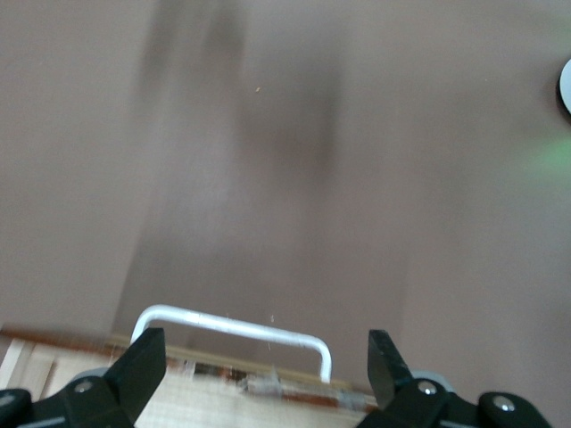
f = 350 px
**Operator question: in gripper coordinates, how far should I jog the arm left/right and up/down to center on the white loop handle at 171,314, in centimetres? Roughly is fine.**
The gripper should go 13 centimetres to the left and 8 centimetres down.

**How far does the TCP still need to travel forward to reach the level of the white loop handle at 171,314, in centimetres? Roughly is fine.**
It's 25 centimetres.

